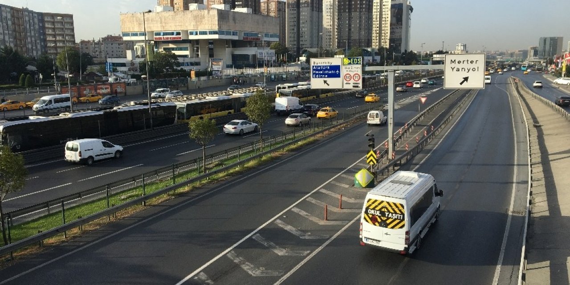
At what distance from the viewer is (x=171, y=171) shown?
2559 centimetres

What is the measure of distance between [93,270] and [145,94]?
6809 centimetres

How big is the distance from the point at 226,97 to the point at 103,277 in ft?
127

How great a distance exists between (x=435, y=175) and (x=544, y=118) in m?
31.8

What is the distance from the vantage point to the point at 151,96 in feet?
226

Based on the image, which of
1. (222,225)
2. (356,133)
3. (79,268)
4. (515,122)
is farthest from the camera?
(515,122)

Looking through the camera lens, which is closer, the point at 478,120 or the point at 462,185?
the point at 462,185

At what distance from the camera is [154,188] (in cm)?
2145

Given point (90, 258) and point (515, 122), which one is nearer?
point (90, 258)

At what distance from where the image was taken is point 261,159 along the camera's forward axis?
1113 inches

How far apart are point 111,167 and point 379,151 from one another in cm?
1831

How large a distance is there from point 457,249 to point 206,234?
337 inches

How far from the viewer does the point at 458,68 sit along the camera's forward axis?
24.4 meters

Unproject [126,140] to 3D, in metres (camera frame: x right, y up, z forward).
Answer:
(-12.99, 0.16, 35.97)

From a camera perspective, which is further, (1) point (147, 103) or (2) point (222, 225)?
(1) point (147, 103)

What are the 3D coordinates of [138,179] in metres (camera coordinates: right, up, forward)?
(-7.49, -1.87, 22.42)

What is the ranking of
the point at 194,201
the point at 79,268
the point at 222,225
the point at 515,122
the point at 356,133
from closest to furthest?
1. the point at 79,268
2. the point at 222,225
3. the point at 194,201
4. the point at 356,133
5. the point at 515,122

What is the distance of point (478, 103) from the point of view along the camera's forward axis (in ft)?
223

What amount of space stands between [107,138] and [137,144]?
246 cm

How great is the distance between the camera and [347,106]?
64875 mm

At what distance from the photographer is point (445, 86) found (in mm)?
25094

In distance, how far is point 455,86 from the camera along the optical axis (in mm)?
24594

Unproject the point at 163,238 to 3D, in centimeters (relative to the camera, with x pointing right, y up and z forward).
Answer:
(-427, -335, 1541)
